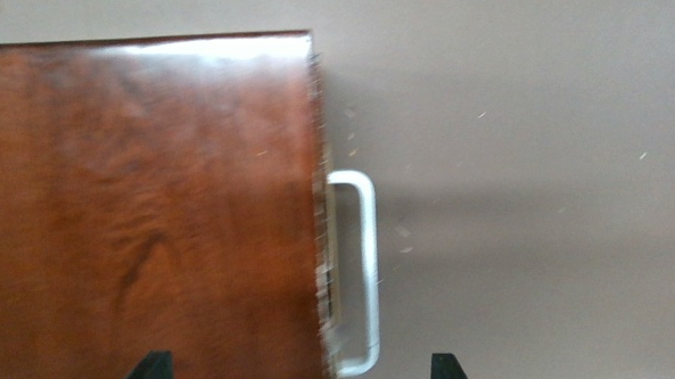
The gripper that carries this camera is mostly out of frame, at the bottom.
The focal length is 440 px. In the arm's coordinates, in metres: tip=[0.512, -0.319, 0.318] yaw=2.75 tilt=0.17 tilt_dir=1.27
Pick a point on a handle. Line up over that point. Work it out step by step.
Handle: at (370, 270)
Spot straight below the gripper: (305, 258)
Offset right in the picture ≈ 0.066 m
Offset up in the picture ≈ -0.096 m
Picture right, in the arm's axes = (cos(yaw), sin(yaw)) = (cos(2.75), sin(2.75)) = (-0.924, 0.382)
Picture up, in the arm's axes = (-sin(yaw), cos(yaw)) = (-0.382, -0.924)
Move = offset right × picture right + offset up × picture up = 0.066 × (-0.924, 0.382) + (-0.096) × (-0.382, -0.924) = (-0.024, 0.114) m
New position = tip + move = (0.512, -0.319) + (-0.024, 0.114) = (0.488, -0.205) m
Distance to move = √((-0.024)² + 0.114²) = 0.116 m
Lined up already (within 0.02 m)? 0.116 ≥ 0.02, so no
